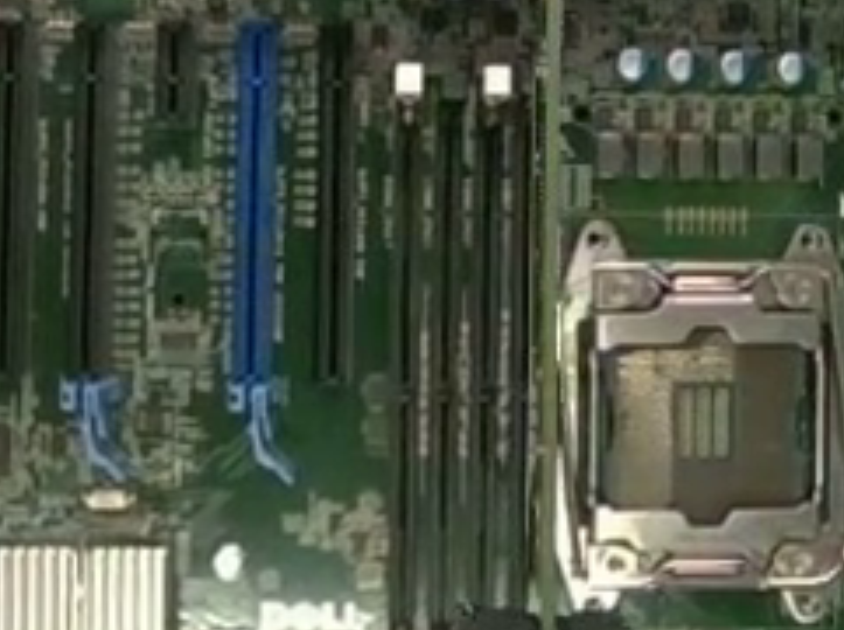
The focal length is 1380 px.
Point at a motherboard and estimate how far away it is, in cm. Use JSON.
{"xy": [344, 253], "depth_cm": 35.0}
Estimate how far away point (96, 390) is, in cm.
33.7
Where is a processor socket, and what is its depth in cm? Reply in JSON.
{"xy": [709, 376], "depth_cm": 35.5}
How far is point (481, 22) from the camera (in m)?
0.358
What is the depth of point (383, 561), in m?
0.352
